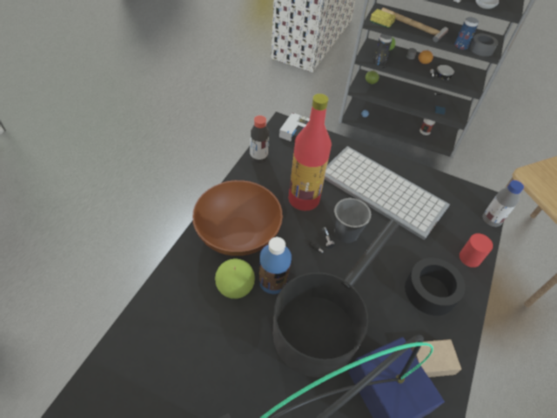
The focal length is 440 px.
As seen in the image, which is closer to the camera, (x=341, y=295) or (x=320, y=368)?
(x=320, y=368)

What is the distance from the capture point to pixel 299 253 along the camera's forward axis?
0.985m

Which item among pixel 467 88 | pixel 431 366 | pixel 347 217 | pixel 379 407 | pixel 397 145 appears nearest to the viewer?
pixel 379 407

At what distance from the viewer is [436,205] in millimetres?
1073

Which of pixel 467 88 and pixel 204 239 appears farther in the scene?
pixel 467 88

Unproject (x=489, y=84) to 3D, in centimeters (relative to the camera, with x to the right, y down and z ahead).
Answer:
(100.1, -59.2, 210.4)

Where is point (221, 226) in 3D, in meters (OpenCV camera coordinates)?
(-0.130, 0.041, 1.013)

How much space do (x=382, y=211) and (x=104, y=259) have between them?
1.381 m

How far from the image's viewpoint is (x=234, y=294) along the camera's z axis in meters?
0.868

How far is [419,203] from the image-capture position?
107.5 cm

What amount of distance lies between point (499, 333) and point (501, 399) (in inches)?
10.68

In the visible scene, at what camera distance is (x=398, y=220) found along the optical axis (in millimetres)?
1044

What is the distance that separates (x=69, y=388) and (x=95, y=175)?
165.5cm

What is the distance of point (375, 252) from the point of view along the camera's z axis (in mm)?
870

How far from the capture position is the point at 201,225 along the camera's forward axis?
0.978 m

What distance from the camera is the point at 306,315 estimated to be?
891mm

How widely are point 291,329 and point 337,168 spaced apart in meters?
0.448
